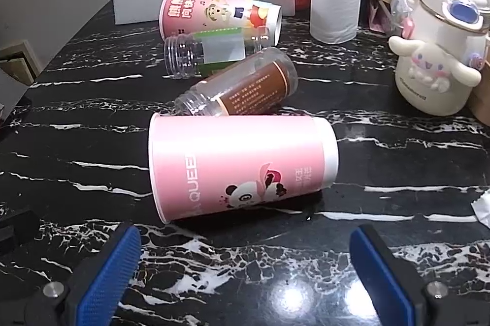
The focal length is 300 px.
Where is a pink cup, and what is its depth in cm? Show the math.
Position in the image: (209, 163)
Endpoints: (149, 168), (337, 168)
Span in the image = 337 − 149 = 188 px
Real span ≈ 13.5 cm
Depth = focal length × real span ÷ span in the image = 300 × 13.5 ÷ 188 = 21.5 cm
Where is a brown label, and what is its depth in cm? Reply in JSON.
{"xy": [266, 88], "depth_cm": 29.2}
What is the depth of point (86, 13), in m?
0.74
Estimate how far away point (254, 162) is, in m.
0.21
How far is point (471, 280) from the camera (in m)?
0.18
